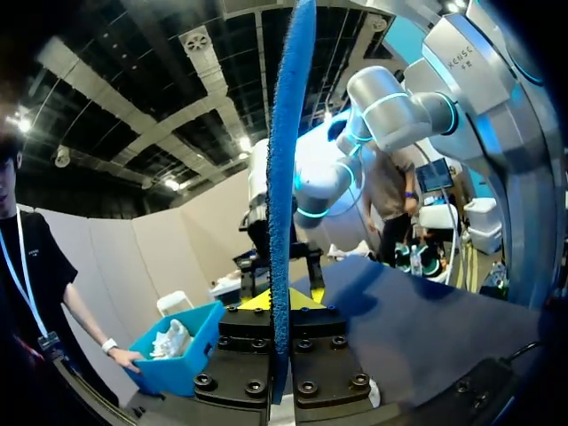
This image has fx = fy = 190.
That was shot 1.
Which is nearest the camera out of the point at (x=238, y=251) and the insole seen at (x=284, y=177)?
insole seen at (x=284, y=177)
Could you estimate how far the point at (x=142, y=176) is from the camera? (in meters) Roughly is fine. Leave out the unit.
4.7
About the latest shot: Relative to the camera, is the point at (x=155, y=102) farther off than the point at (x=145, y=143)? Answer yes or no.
no
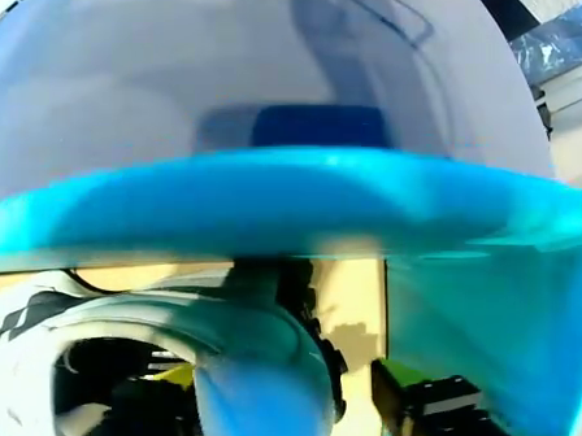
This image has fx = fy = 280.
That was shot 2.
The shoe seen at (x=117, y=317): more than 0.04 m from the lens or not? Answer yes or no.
yes
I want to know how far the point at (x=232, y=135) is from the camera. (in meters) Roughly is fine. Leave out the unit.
0.2
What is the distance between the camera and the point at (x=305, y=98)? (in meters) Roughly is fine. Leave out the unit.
0.2
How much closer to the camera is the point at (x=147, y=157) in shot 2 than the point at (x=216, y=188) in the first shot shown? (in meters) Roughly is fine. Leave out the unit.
2.2
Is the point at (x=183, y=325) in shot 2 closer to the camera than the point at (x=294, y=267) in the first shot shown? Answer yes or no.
yes
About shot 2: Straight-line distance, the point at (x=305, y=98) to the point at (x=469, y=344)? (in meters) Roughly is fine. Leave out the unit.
0.2
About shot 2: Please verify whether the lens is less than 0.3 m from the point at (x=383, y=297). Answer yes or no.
yes
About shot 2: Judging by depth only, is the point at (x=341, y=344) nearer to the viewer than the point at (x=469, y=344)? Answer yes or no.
no
